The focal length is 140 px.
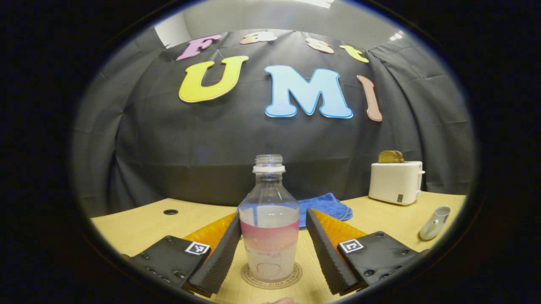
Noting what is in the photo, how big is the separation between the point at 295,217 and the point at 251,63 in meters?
0.708

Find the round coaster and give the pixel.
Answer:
(271, 283)

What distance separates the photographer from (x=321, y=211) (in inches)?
14.42

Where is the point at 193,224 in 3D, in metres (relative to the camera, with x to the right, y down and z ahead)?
(-0.233, 0.242, 0.304)

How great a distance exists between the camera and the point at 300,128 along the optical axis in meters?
0.494

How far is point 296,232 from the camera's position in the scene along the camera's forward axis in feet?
0.409

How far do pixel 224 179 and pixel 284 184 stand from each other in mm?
225

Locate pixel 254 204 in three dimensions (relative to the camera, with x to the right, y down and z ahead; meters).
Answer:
(-0.016, 0.056, 0.122)

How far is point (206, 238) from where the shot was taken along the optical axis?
3.21 inches

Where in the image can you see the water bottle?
[269,220]

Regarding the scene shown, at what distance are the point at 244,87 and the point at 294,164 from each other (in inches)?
16.32

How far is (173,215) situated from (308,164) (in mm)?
546

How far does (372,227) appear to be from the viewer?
9.08 inches

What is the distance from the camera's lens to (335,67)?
536 millimetres

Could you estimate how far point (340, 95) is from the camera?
0.511m

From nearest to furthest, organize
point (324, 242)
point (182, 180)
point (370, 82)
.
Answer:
point (324, 242) → point (182, 180) → point (370, 82)

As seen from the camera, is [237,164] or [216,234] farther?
[237,164]

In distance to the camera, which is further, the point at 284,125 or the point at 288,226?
the point at 284,125

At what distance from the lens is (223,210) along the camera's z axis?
0.451 meters
